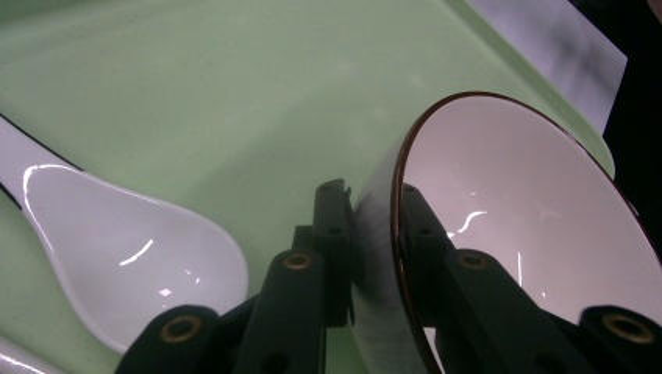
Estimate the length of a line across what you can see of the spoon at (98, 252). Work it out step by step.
Actual size ≈ 3.9 cm
Opposite edges: (72, 305), (130, 190)
Size in the image = √((130 − 72)² + (305 − 190)²) = 129 px
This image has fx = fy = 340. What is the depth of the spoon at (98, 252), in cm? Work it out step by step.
Depth = focal length × actual size ÷ size in the image = 340 × 3.9 ÷ 129 = 10.3 cm
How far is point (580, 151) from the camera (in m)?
0.151
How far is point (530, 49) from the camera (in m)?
0.310
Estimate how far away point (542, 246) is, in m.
0.167
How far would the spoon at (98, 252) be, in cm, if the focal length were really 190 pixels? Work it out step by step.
Depth = focal length × actual size ÷ size in the image = 190 × 3.9 ÷ 129 = 5.7 cm
